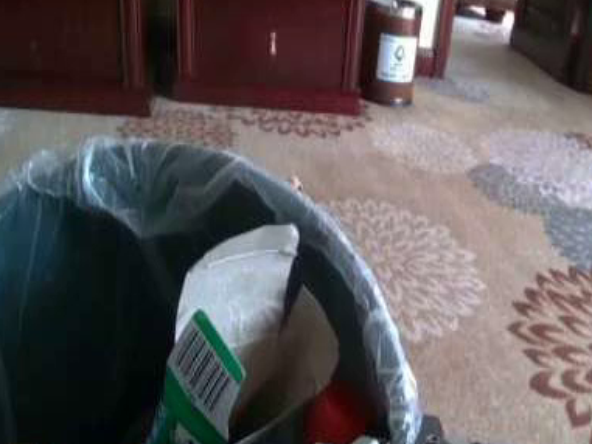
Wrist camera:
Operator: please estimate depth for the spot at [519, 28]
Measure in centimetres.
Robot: I'd estimate 308.6 centimetres.
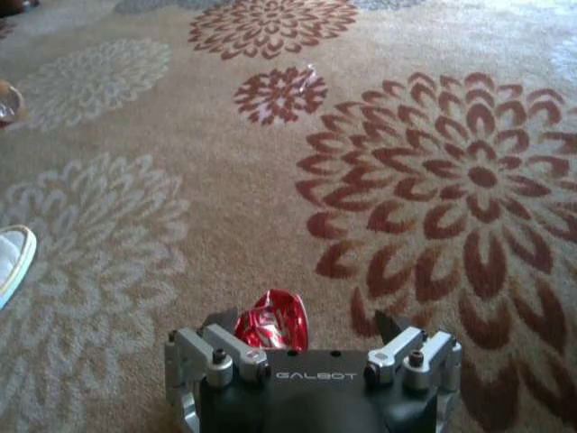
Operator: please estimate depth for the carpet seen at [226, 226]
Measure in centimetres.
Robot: I'd estimate 43.0 centimetres.
